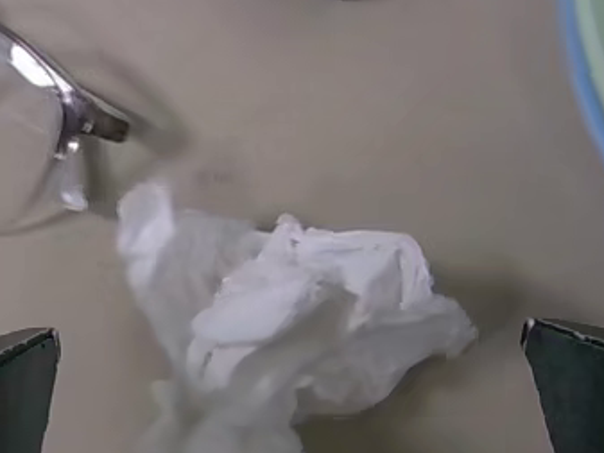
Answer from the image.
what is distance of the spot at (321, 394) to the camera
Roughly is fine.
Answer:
~11 cm
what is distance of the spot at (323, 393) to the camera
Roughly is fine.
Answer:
~11 cm
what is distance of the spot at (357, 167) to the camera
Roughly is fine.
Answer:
~14 cm
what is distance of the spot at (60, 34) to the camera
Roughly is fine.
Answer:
~17 cm
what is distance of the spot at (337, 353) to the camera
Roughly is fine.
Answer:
~11 cm
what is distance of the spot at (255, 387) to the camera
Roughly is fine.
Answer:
~10 cm
